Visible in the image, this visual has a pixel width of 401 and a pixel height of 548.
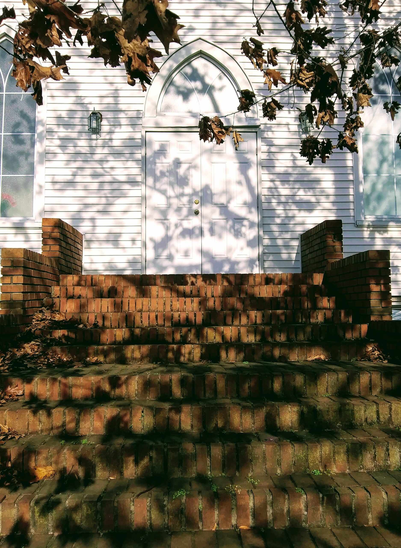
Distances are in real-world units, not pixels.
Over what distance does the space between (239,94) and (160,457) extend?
5795mm

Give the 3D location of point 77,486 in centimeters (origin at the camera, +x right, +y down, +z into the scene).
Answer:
(-71, 123, 230)

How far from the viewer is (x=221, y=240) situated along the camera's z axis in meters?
6.29

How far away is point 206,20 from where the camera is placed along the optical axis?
631 centimetres

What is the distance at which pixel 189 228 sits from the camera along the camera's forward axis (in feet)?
20.6

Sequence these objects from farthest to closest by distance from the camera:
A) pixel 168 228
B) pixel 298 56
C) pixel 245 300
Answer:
pixel 168 228 → pixel 245 300 → pixel 298 56

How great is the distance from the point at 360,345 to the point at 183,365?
158cm

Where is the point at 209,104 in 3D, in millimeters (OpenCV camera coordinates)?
(144, -2783, 6523)

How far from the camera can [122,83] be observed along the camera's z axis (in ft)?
20.5

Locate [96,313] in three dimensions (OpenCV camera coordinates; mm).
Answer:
(-1041, 398, 3986)

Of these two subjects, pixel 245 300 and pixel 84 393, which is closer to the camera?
pixel 84 393

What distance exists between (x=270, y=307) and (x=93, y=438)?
233cm

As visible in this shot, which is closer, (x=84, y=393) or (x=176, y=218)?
(x=84, y=393)

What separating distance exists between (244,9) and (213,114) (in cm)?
166

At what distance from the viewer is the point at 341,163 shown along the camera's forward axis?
20.7ft

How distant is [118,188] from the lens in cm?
616

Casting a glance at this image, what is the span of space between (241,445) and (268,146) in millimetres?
5058

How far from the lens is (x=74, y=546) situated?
6.65ft

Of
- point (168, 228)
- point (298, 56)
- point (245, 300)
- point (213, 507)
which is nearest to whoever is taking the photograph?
point (213, 507)

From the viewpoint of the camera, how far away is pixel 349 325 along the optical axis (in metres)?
3.79

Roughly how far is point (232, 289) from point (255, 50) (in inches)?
91.9

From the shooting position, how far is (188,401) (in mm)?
2803

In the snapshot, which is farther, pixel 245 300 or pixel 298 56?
pixel 245 300
